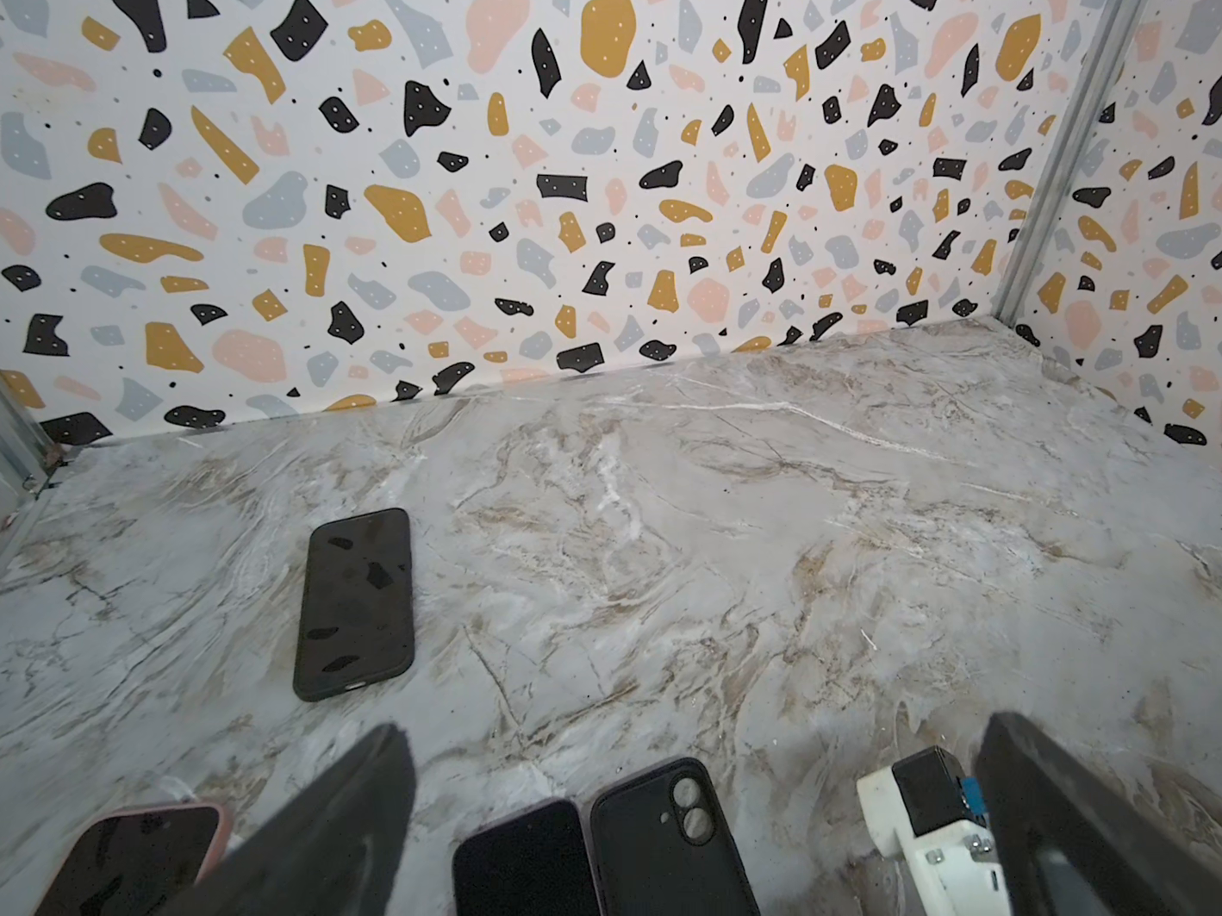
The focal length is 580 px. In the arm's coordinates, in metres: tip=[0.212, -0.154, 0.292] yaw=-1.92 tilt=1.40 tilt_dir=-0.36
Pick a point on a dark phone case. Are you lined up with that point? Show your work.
Dark phone case: at (357, 644)
Where the gripper would land if it went straight down: below the picture
Gap right in the picture: about -0.209 m
Gap up in the picture: about 0.201 m
Picture right, in the arm's axes = (cos(yaw), sin(yaw)) = (cos(-1.92), sin(-1.92)) = (-0.342, -0.940)
Picture up, in the arm's axes = (-sin(yaw), cos(yaw)) = (0.940, -0.342)
Move = gap right * picture right + gap up * picture up = -0.209 * (-0.342, -0.940) + 0.201 * (0.940, -0.342) = (0.260, 0.128) m
Goal = tip + move = (0.212, -0.154) + (0.260, 0.128) = (0.472, -0.026) m
Distance to move = sqrt(0.260^2 + 0.128^2) = 0.290 m
Lined up (within 0.02 m)? 0.290 >= 0.02, so no
